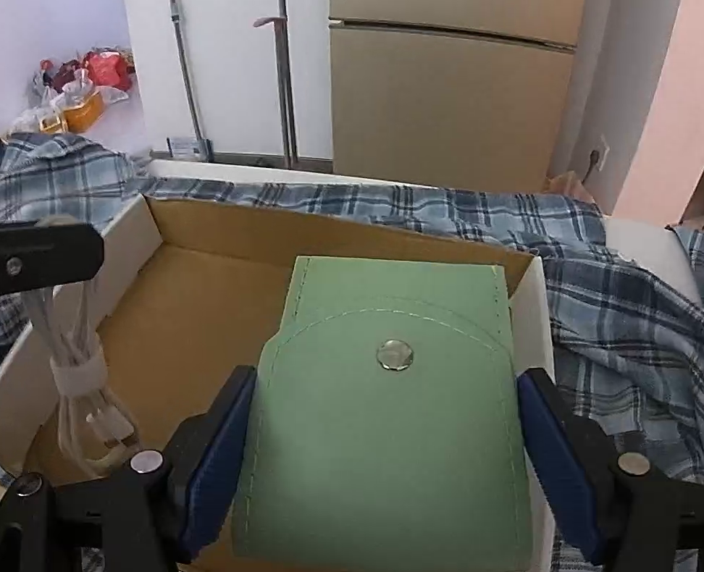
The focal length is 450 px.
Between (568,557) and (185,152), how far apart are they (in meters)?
1.90

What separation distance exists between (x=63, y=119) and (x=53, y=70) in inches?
20.86

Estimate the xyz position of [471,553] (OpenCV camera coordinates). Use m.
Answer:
(0.026, 0.061, 0.085)

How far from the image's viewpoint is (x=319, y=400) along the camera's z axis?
11.1 cm

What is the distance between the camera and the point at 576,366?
8.68 inches

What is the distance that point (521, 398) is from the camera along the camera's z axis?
0.11 meters

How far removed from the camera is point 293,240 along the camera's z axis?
25.5 cm

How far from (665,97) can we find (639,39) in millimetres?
203

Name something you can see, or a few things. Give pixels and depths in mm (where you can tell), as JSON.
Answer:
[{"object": "metal snap", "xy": [395, 355], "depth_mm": 119}, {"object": "green pouch", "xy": [388, 426], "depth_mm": 106}, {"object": "cable", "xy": [88, 376]}]

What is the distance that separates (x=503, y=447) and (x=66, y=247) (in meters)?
0.14

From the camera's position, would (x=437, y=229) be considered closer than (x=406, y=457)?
No

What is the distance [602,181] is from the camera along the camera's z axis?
1163mm

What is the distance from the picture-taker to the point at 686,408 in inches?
7.09

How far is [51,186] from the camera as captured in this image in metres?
0.31

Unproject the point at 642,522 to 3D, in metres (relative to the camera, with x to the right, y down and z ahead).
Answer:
(0.047, 0.041, 0.055)

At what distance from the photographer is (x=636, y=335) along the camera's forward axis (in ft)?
0.70

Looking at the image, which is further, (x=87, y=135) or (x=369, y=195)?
(x=87, y=135)

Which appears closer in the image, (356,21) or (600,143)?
(356,21)
